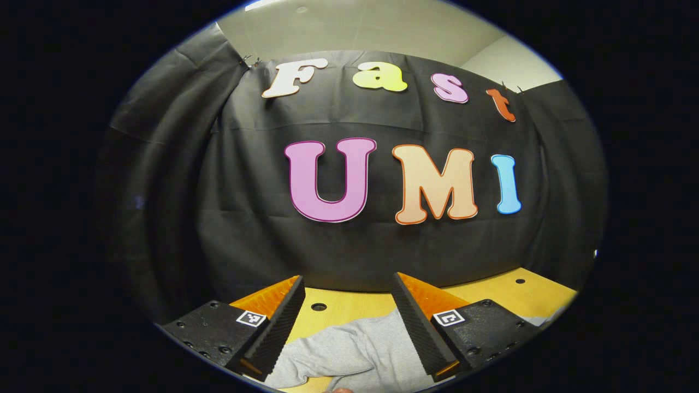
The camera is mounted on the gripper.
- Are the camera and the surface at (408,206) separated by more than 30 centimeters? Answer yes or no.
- yes
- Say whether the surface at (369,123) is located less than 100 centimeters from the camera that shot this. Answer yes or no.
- yes
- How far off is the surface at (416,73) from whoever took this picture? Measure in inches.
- approximately 21.7 inches
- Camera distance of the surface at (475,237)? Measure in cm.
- approximately 51.8 centimeters
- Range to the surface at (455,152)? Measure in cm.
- approximately 53.6 centimeters
